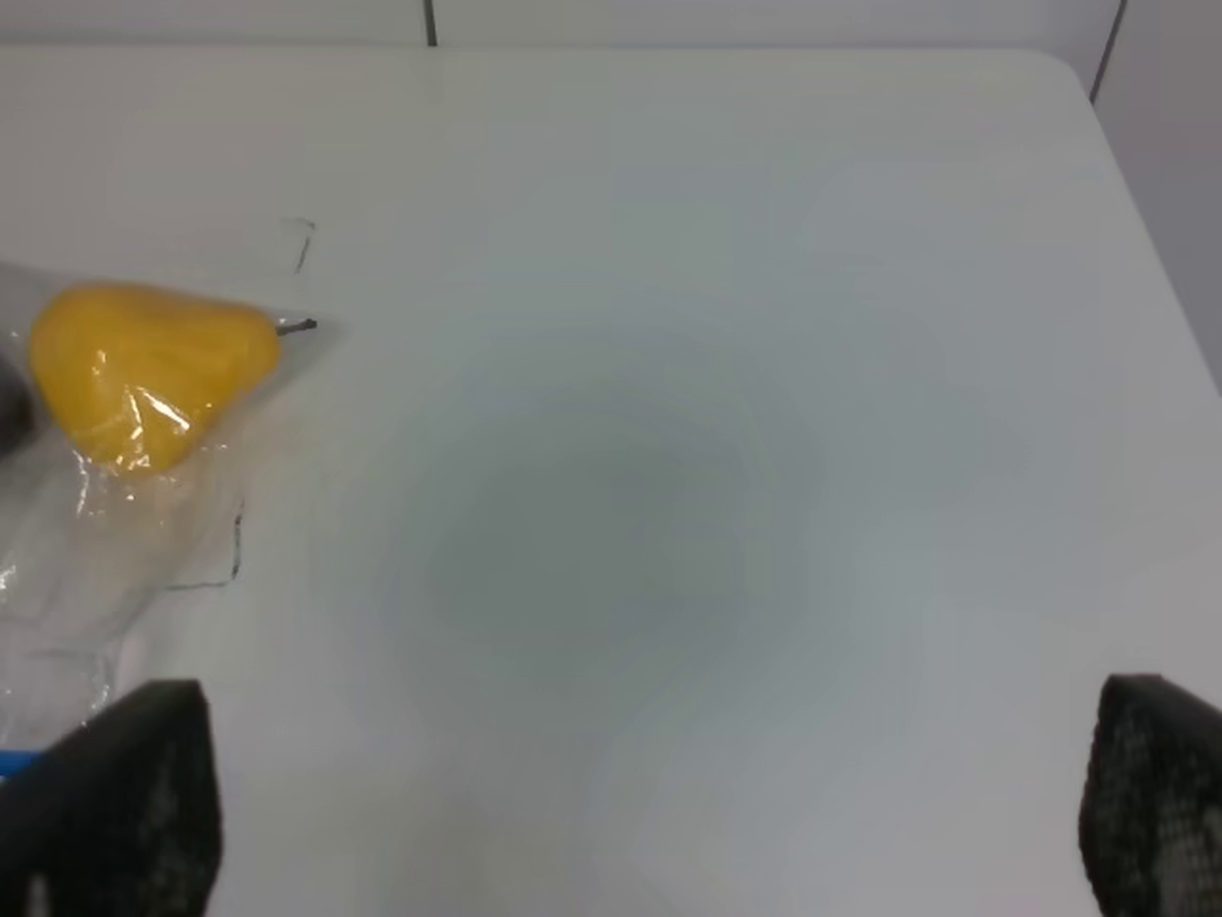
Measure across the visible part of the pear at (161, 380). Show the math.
Real size ≈ 8.3 cm
Edge pixels: (143, 474), (179, 292)
Apparent size = √((179 − 143)² + (474 − 292)²) = 186 px
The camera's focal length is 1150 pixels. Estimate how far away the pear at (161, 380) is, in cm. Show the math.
Distance from the camera = focal length × real size ÷ apparent size = 1150 × 8.3 ÷ 186 = 51.3 cm
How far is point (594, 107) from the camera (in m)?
0.677
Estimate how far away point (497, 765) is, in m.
0.405
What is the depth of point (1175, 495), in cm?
47.4
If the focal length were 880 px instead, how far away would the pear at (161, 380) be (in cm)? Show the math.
Distance from the camera = focal length × real size ÷ apparent size = 880 × 8.3 ÷ 186 = 39.3 cm
